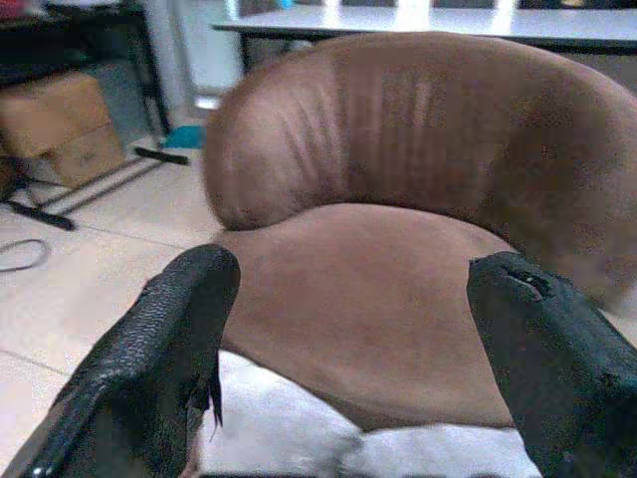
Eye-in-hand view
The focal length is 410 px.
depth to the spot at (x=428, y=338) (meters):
0.617
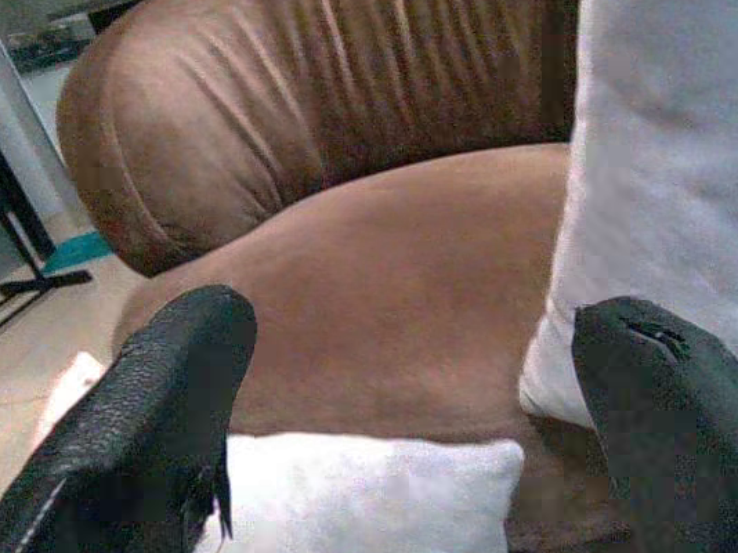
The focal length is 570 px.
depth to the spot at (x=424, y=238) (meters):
0.507
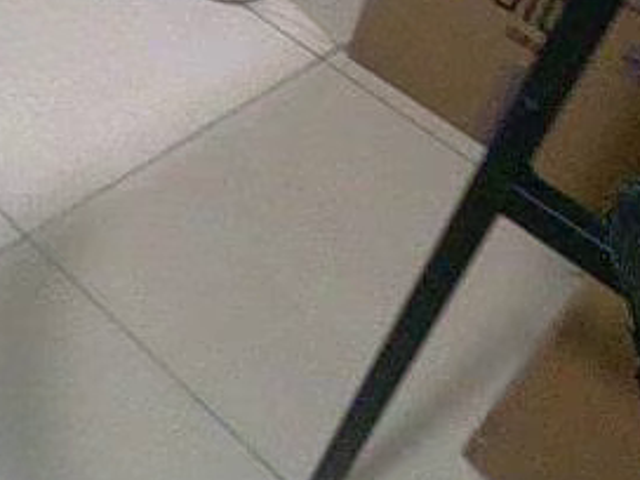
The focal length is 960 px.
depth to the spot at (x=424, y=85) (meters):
1.351
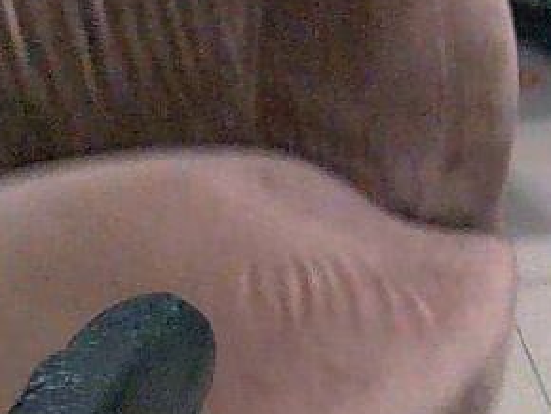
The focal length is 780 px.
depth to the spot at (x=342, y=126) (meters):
0.843
